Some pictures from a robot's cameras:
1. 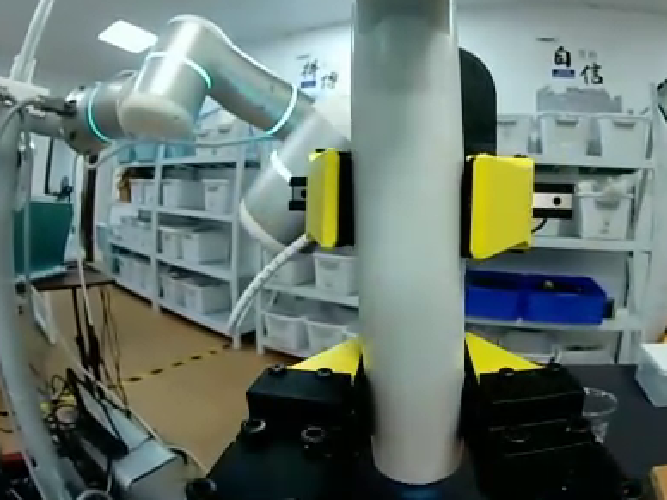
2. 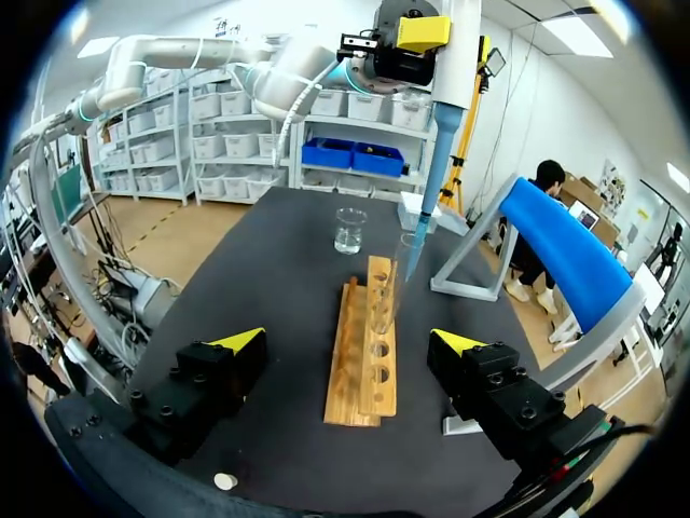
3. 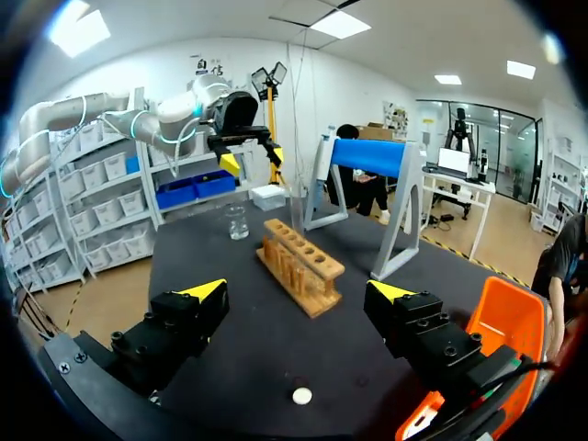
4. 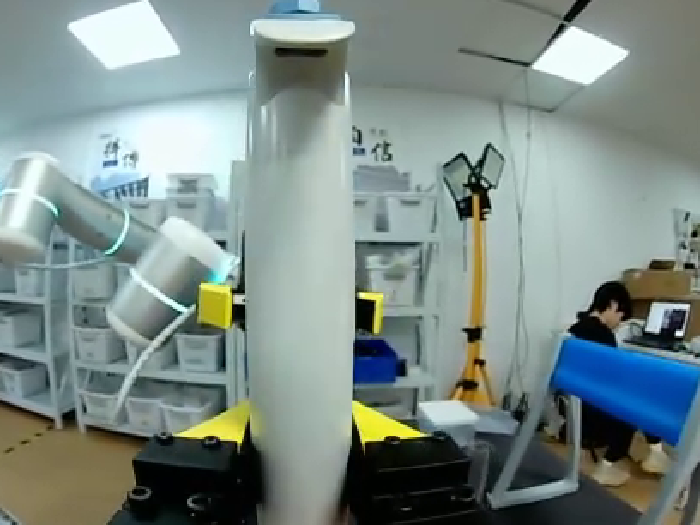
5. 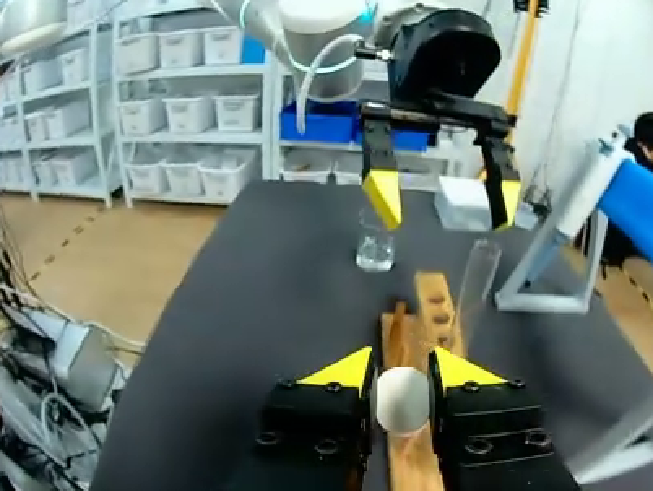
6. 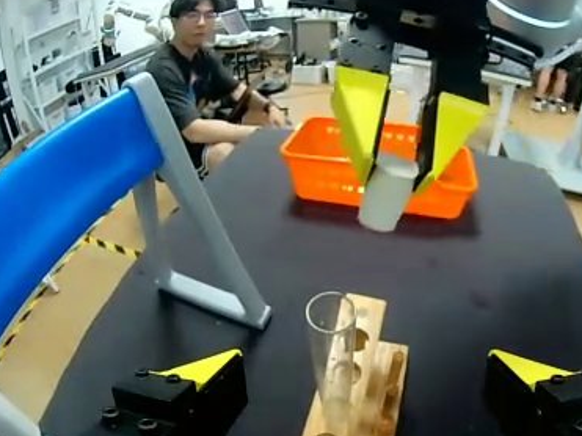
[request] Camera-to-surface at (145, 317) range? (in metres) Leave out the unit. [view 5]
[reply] 1.44
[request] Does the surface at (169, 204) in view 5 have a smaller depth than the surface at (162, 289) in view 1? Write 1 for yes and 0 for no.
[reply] 1
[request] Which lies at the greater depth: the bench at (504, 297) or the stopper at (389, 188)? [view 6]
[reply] bench
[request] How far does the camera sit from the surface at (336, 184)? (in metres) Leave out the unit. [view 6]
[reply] 0.49
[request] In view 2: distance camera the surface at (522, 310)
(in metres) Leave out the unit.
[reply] 1.47
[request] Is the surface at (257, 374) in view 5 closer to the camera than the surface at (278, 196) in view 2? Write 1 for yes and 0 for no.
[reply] 1
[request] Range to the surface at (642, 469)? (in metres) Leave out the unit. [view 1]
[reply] 0.23
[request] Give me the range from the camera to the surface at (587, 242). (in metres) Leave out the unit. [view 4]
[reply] 2.74
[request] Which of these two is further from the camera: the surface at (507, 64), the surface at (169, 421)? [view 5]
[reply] surface at (507, 64)
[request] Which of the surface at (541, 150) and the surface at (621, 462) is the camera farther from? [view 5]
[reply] surface at (541, 150)
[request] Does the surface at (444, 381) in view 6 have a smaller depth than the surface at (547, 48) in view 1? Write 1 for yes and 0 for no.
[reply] 1
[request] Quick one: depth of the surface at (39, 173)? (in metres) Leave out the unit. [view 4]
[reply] 0.41
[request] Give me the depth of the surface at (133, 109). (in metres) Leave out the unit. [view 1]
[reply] 0.45
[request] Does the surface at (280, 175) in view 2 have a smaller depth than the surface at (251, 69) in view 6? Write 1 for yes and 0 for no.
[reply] 1
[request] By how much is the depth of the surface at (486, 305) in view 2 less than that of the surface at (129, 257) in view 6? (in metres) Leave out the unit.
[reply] 1.24
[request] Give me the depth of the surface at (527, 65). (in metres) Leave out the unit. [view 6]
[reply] 0.13
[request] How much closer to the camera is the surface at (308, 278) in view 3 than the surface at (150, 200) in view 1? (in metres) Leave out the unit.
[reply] 2.89
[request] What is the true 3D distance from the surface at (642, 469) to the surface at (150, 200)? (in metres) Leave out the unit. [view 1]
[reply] 3.78
